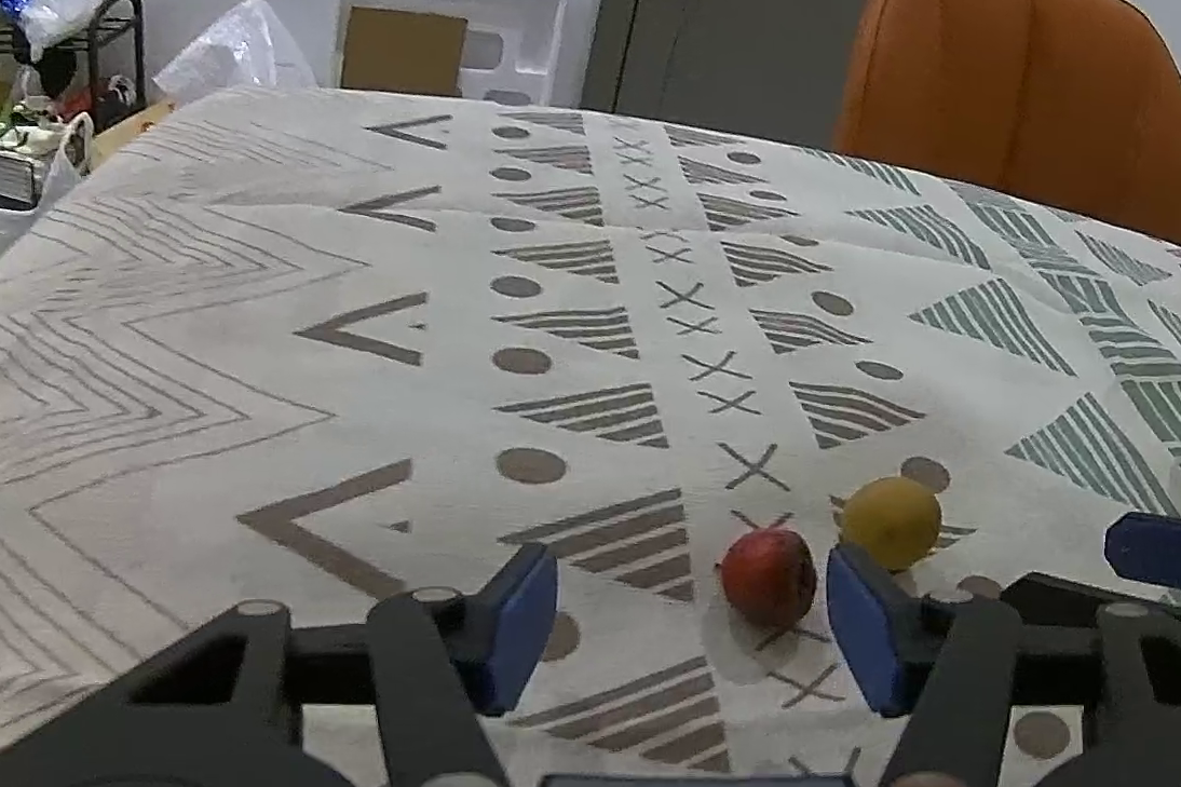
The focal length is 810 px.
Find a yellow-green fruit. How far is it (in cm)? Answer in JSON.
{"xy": [891, 520], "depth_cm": 20.8}
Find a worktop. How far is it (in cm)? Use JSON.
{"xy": [165, 319], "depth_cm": 22.5}
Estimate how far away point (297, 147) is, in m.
0.337
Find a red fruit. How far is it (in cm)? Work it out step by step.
Location: (770, 591)
Edge pixels: (735, 614), (806, 543)
Size in the image = √((806 - 735)² + (614 - 543)²) = 100 px
Actual size ≈ 2.5 cm
Depth = focal length · actual size / size in the image = 810 · 2.5 / 100 = 20.2 cm
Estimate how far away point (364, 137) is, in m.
0.358
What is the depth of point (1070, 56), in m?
0.728
